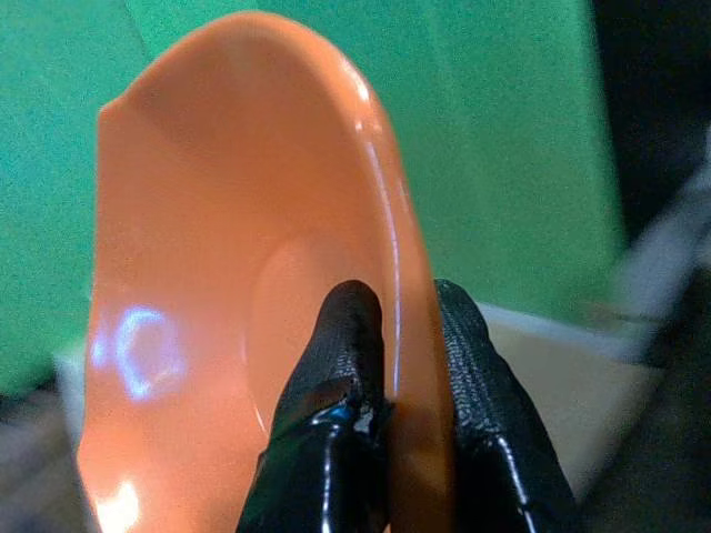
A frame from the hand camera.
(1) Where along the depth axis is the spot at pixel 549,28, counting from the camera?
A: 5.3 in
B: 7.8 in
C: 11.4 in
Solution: B: 7.8 in
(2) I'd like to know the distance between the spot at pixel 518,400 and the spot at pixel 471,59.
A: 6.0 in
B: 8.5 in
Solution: B: 8.5 in
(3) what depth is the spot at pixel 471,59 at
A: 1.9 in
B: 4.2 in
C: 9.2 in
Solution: C: 9.2 in
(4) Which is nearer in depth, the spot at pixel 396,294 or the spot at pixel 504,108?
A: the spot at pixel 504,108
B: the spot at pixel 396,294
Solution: B: the spot at pixel 396,294
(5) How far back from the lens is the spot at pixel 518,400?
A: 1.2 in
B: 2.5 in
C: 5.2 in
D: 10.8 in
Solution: B: 2.5 in
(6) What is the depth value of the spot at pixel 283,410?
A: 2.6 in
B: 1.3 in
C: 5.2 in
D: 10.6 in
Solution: A: 2.6 in
